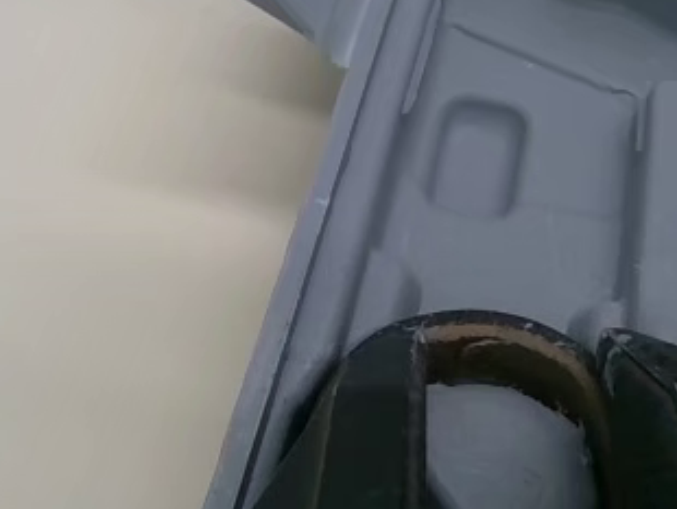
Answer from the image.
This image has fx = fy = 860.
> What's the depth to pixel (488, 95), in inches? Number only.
5.3
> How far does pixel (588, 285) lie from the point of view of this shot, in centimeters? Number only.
11.4
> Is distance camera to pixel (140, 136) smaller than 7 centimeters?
no
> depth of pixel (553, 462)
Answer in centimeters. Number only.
9.7
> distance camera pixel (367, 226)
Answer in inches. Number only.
4.3
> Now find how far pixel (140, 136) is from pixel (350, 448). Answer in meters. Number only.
0.082
